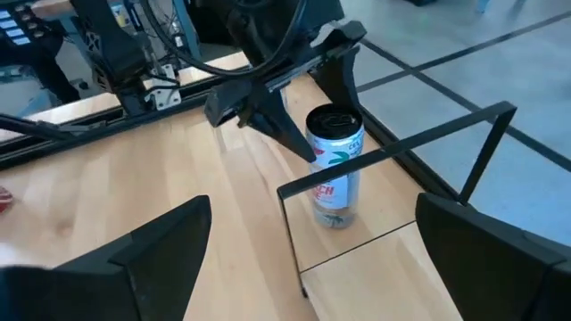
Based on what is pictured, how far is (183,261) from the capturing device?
8.3 cm

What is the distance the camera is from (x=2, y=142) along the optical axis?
582 millimetres

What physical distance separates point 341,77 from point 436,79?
80.79 inches

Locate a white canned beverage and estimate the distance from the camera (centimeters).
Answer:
(337, 193), 31.6 centimeters

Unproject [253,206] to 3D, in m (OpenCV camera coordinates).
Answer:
(-0.046, 0.064, 0.411)

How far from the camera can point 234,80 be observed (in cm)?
23.2

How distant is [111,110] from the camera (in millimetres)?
621

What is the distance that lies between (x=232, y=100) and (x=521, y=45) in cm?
281.9

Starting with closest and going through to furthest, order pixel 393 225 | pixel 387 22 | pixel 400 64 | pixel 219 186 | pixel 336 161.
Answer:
pixel 336 161 < pixel 393 225 < pixel 219 186 < pixel 400 64 < pixel 387 22

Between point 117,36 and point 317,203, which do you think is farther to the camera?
point 117,36

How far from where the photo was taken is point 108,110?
24.55 inches

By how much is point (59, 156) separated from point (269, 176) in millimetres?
431

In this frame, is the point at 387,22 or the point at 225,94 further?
the point at 387,22

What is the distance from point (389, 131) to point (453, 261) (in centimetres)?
40.0

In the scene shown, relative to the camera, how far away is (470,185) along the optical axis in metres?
0.299

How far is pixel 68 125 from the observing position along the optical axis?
578mm

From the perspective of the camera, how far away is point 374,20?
111.82 inches

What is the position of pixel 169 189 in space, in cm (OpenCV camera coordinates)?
(-18.4, 4.4, 45.4)
